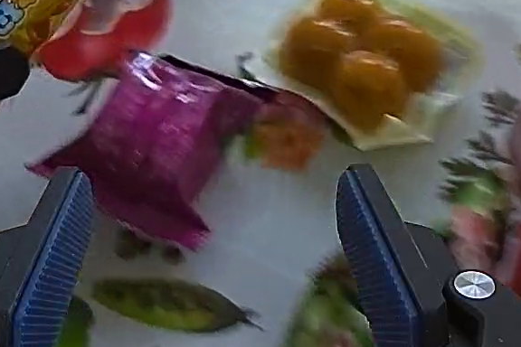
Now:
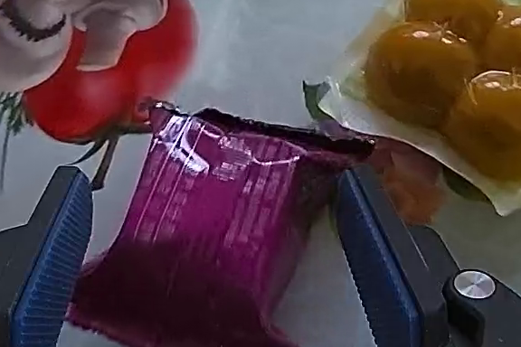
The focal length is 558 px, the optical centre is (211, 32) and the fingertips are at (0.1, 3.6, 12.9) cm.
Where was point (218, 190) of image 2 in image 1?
[163, 96]
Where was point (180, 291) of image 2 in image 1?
[128, 160]
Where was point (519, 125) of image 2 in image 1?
[376, 86]
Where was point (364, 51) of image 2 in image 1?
[282, 36]
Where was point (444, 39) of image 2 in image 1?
[339, 30]
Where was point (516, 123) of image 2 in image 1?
[374, 84]
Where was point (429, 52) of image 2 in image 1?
[326, 38]
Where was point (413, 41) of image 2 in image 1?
[316, 28]
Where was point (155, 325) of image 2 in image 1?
[106, 185]
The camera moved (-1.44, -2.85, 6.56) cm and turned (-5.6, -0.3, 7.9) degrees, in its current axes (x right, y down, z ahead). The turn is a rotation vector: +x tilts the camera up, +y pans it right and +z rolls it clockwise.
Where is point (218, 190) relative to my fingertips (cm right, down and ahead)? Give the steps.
Same point in image 1: (163, 96)
Lens distortion: small
With the camera's turn undone = (163, 96) rotated by (5.6, 0.3, -7.9) degrees = (172, 47)
Parallax in y = 47 - 190 = -143 px
Pixels from centre = 47 - 32 = 15 px
Depth = (focal length × move down - pixels from centre × move ahead) / parallax = (558 × (-2.85) - 15 × 6.56) / (-143) = (-1590.3 - 98.4) / (-143) = -1688.7 / (-143) = 11.8 cm
Right of the camera = (x - centre x) × depth / focal length = (218 - 211) × 11.8 / 558 = 0.1 cm
Down from the camera = (y - centre y) × depth / focal length = (190 - 32) × 11.8 / 558 = 3.3 cm
Offset = (right, down, depth) - fingertips = (0.1, 3.3, 11.8) - (0.1, 3.6, 12.9) = (0.0, -0.3, -1.1) cm
Between the fingers? yes
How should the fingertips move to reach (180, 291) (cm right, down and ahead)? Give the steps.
Same point in image 1: (128, 160)
Lens distortion: too large to triangulate
Depth ≈ 11.0 cm
Right of the camera ≈ -0.7 cm
Down from the camera ≈ 5.5 cm
Offset = (right, down, depth) - fingertips = (-0.7, 5.5, 11.0) - (0.1, 3.6, 12.9) = (-0.8, 1.9, -1.9) cm
Between the fingers? maybe
